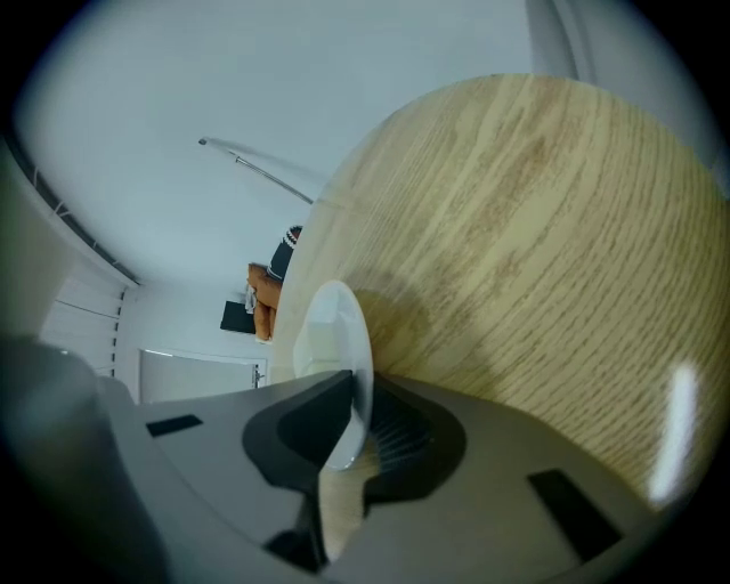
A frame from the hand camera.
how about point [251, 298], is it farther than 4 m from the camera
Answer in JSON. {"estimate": false}
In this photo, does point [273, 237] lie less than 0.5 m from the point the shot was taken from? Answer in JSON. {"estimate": false}
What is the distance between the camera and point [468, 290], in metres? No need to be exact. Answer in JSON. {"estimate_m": 0.07}
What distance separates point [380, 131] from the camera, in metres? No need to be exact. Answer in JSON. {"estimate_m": 0.18}
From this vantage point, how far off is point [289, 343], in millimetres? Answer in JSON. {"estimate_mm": 274}
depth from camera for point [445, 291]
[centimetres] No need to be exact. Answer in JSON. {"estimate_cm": 8}
